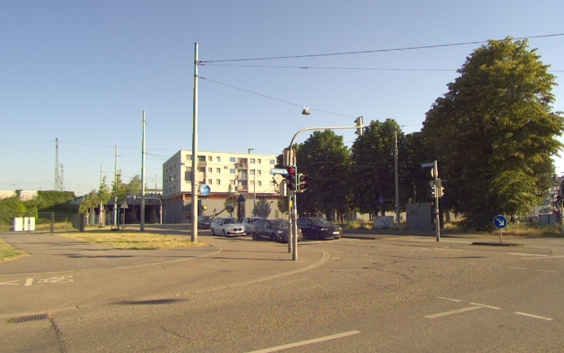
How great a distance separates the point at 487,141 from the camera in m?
31.4

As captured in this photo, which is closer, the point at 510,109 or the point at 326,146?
the point at 510,109

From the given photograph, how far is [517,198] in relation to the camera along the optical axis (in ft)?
101

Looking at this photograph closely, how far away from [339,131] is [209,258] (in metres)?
46.0

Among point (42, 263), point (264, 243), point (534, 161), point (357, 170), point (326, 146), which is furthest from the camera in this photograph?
point (326, 146)

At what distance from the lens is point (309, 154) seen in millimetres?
54187

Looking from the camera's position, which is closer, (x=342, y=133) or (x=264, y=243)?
(x=264, y=243)

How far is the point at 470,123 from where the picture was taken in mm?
33449

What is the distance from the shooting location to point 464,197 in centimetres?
3746

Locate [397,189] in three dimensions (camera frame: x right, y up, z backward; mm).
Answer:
(14830, -1620, -49645)

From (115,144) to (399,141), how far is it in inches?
1463

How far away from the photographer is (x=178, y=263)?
11.8 metres

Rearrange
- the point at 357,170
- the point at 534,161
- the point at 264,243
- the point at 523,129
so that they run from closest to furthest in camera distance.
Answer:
the point at 264,243 < the point at 523,129 < the point at 534,161 < the point at 357,170

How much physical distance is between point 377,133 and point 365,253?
37064 mm

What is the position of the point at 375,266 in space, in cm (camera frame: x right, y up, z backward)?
(261, -241, -1071)

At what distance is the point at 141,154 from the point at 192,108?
49.2 feet

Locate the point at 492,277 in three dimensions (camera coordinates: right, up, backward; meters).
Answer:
(4.62, -2.12, -8.45)

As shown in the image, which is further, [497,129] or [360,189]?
[360,189]

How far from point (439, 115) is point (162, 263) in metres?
28.8

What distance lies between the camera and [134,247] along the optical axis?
53.5ft

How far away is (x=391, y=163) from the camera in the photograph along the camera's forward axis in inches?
1918

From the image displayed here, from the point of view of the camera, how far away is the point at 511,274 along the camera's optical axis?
28.9 ft

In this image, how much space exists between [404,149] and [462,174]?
59.2ft
